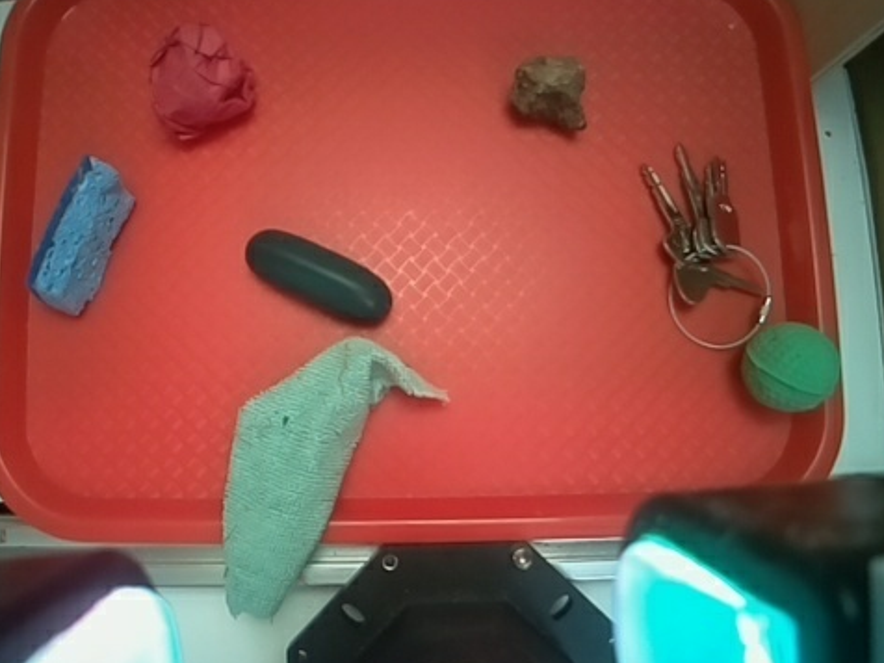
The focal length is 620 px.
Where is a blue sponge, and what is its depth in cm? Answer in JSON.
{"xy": [82, 233], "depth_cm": 27.0}
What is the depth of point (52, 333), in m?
0.292
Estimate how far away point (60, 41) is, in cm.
30.3
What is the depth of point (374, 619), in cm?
26.3
